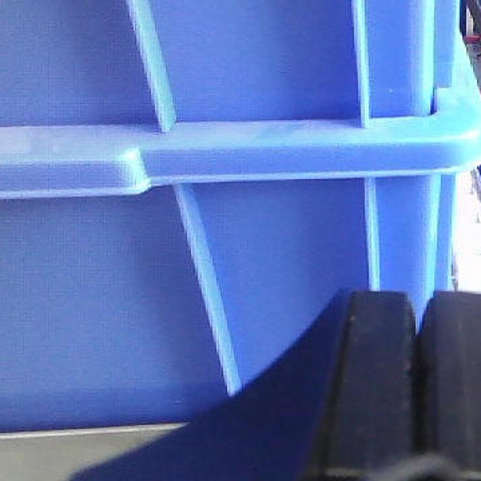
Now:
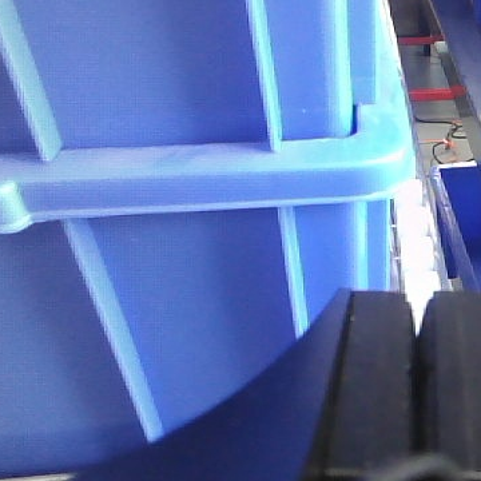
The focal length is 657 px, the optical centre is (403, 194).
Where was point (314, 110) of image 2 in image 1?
[400, 90]
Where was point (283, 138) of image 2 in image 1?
[372, 115]
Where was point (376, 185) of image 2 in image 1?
[453, 159]
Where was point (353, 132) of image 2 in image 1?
[433, 112]
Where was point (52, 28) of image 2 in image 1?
[176, 12]
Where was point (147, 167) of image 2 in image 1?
[252, 138]
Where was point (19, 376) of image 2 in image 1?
[118, 331]
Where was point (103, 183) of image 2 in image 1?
[214, 152]
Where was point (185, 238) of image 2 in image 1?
[277, 206]
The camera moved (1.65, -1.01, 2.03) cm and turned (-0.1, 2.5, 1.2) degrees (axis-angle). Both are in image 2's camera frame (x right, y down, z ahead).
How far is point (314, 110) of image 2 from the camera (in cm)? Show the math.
Same point in image 1: (400, 90)
Lens distortion: small
Corrected for the turn = (400, 90) rotated by (0.1, -2.5, -1.2) degrees = (369, 89)
Shift in x = 369 - 314 = 55 px
Pixels from centre = 369 - 403 = -34 px
Depth = (focal length * move right - pixels from centre * move ahead) / shift = (657 * 1.65 - (-34) * 2.03) / 55 = (1084.05 - (-69.02)) / 55 = 1153.07 / 55 = 21.0 cm
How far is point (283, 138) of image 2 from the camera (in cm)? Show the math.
Same point in image 1: (372, 115)
Lens distortion: small
Corrected for the turn = (372, 115) rotated by (0.1, -2.5, -1.2) degrees = (342, 115)
Shift in x = 342 - 283 = 59 px
Pixels from centre = 342 - 403 = -61 px
Depth = (focal length * move right - pixels from centre * move ahead) / shift = (657 * 1.65 - (-61) * 2.03) / 59 = (1084.05 - (-123.83)) / 59 = 1207.88 / 59 = 20.5 cm
